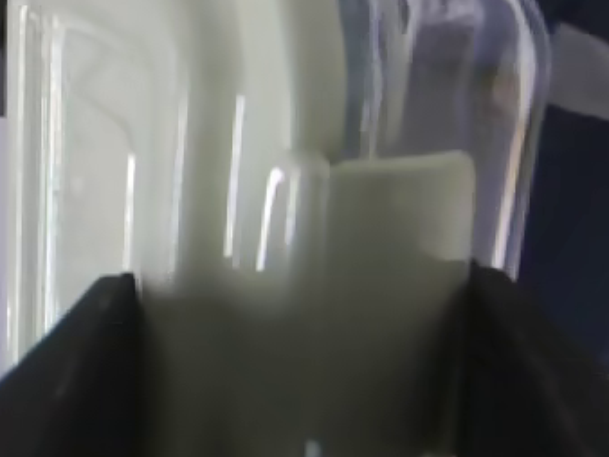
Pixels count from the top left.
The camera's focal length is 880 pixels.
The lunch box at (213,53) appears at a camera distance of 0.096 m.
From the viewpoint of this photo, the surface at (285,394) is 0.099 m away.
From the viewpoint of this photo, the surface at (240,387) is 0.101 m away.
